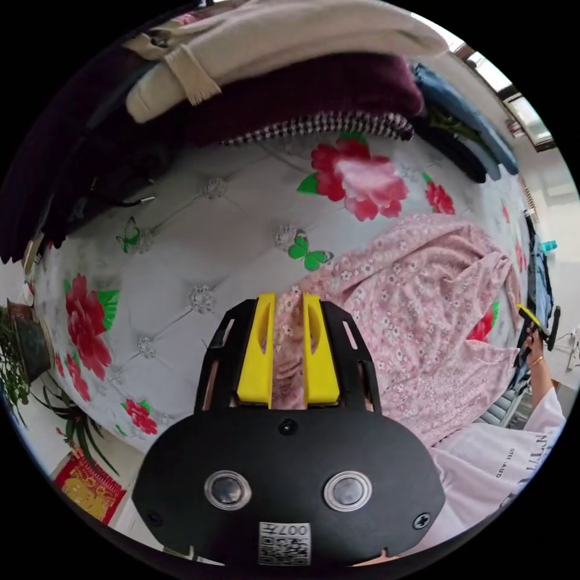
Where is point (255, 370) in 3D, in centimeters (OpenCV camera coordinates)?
(-1.6, 3.3, 7.0)

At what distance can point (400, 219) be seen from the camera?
18.6 cm

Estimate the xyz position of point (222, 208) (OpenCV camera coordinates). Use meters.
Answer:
(-0.079, -0.100, 0.172)

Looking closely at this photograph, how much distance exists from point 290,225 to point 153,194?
20.0 centimetres

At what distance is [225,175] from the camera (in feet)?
0.556

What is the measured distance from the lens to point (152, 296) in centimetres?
16.9

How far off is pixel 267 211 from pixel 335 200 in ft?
0.267

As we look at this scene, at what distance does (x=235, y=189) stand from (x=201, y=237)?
0.229 feet

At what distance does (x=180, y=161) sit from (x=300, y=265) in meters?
0.225

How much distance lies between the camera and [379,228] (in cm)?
18.5

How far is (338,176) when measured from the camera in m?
0.179

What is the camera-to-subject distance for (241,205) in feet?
0.569

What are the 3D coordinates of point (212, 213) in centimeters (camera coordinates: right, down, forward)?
(-9.0, -9.4, 17.1)

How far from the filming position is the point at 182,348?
0.176m

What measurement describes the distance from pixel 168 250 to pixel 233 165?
13.1 cm

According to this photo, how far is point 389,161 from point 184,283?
0.330 metres

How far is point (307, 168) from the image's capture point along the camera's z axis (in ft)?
0.577

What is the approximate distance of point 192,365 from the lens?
0.584ft
